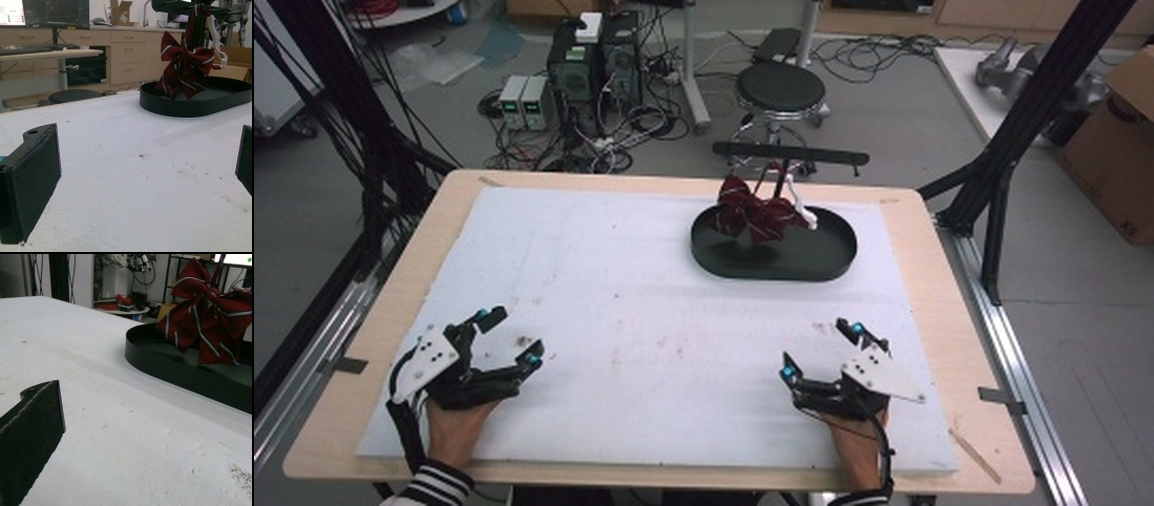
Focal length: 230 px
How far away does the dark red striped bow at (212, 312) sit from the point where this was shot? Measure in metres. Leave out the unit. 0.296
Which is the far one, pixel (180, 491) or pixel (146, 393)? pixel (146, 393)
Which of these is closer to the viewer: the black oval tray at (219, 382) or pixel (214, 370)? black oval tray at (219, 382)
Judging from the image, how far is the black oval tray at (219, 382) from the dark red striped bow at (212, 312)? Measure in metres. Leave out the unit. 0.115
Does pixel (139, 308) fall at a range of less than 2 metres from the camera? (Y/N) N.
